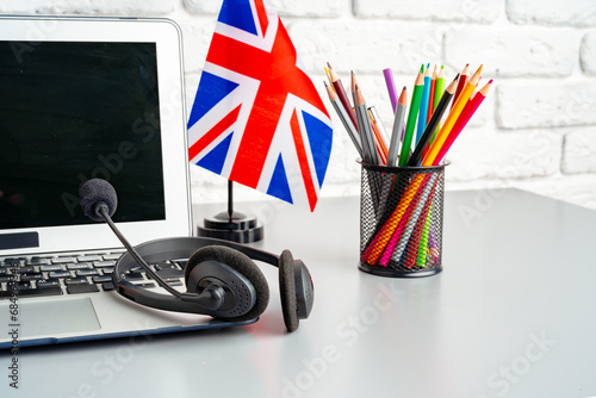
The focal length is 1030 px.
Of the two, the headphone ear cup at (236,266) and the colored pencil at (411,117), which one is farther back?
The colored pencil
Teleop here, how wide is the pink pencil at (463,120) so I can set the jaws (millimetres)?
Roughly 8 mm
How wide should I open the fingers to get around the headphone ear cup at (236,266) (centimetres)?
Roughly 6.6 cm
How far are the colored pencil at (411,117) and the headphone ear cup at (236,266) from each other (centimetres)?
Roughly 24.4 cm
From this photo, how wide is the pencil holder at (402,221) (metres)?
Roughly 0.073 m
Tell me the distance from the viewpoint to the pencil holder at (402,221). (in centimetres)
Roughly 91.0 cm
